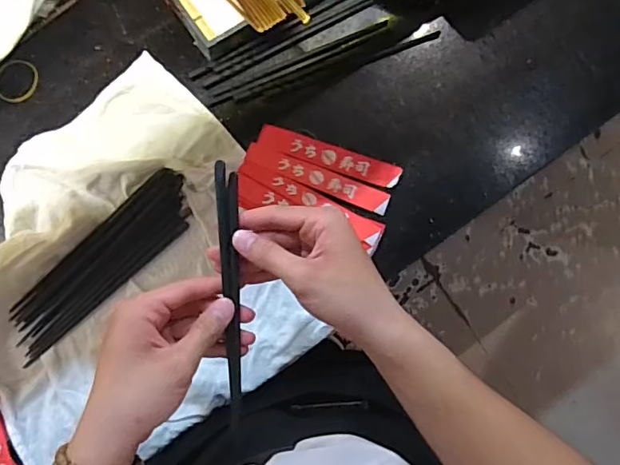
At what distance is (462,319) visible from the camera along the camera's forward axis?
56.46 inches

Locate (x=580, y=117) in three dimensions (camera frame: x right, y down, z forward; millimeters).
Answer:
(333, -142, 625)

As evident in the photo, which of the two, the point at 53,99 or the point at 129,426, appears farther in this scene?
the point at 53,99

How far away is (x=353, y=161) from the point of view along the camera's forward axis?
580 millimetres

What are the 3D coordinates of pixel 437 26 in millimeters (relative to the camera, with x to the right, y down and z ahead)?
(156, -251, 619)

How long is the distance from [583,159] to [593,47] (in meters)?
1.02

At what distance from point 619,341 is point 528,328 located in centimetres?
27.8

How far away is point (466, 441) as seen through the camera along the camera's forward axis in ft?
1.19

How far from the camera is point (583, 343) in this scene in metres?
1.49

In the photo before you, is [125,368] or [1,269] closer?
[125,368]

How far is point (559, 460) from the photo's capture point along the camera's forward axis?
351mm

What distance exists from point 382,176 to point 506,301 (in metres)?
1.04

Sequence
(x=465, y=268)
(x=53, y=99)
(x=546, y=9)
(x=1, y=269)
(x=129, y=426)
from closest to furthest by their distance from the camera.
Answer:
(x=129, y=426) < (x=1, y=269) < (x=53, y=99) < (x=546, y=9) < (x=465, y=268)

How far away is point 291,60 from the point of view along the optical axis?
60.6 cm

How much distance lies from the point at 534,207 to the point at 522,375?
0.49m

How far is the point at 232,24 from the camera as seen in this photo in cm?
56.2

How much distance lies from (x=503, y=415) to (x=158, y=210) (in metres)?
0.39

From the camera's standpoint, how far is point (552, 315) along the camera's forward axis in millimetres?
1480

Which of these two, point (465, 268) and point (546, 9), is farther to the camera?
point (465, 268)

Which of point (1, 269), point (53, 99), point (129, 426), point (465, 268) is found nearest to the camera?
point (129, 426)

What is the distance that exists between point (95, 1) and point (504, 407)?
0.60 metres

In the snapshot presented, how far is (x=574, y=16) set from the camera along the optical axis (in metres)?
0.64

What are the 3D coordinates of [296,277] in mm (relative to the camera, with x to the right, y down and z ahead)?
(-10, 31, 352)
